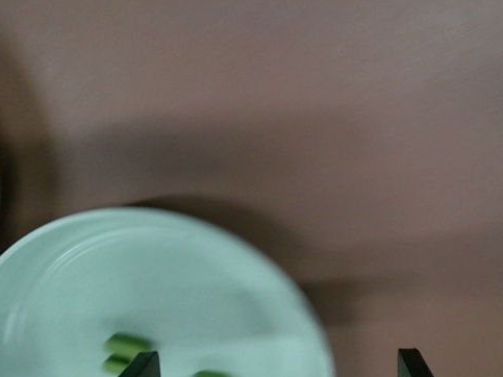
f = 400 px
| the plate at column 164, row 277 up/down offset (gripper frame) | 1.6 centimeters up. |
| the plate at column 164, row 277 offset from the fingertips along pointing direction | 5.7 centimeters. |
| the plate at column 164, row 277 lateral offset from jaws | 6.6 centimeters left. |
